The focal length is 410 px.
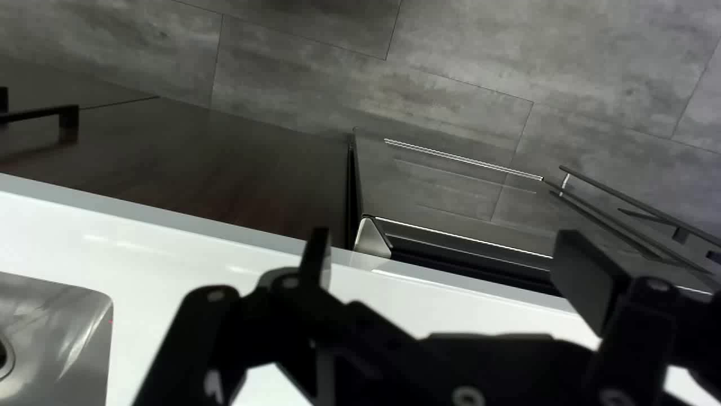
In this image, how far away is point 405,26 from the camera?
1.18 meters

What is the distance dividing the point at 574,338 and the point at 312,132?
96.2 centimetres

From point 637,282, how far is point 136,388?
1.654 feet

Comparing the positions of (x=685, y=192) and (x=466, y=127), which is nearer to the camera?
(x=466, y=127)

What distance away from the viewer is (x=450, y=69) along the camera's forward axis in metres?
1.22

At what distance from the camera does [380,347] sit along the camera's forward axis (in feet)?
0.28

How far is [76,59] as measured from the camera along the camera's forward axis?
3.880ft

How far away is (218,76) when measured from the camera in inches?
47.49

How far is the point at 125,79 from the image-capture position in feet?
3.95

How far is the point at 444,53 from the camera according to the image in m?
1.21

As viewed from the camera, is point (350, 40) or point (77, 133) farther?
point (350, 40)

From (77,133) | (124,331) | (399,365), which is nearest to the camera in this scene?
(399,365)

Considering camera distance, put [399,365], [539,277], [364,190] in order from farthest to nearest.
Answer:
[364,190] → [539,277] → [399,365]

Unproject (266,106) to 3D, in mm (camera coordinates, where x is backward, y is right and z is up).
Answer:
(-1237, -291, 293)

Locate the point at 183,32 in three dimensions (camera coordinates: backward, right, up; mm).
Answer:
(-1167, -509, 484)

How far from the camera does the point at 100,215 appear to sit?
15.60 inches

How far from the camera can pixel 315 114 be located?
49.19 inches

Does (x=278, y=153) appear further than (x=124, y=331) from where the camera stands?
Yes

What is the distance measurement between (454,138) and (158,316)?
1040 mm

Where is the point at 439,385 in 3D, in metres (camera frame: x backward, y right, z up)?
(-0.071, 0.013, -0.031)

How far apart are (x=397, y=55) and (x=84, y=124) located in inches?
32.01

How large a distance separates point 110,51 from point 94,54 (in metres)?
0.05

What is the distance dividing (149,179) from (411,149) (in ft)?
2.27
